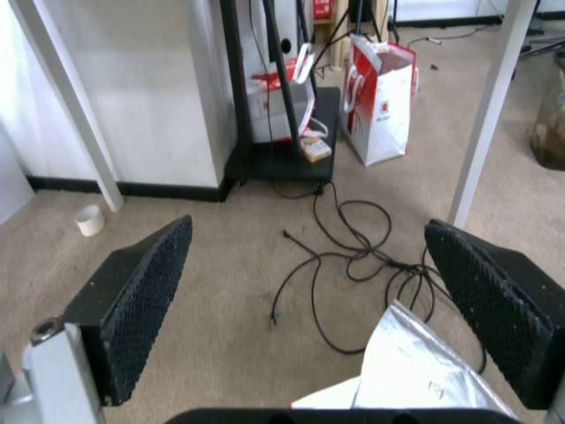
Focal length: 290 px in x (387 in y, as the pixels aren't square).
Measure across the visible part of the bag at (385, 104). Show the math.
True size ≈ 27.1 cm
Edges: (342, 97), (409, 109)
Size in the image = √((409 − 342)² + (109 − 97)²) = 68 px
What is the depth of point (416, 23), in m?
2.455
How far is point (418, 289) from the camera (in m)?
0.781
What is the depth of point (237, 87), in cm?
100.2
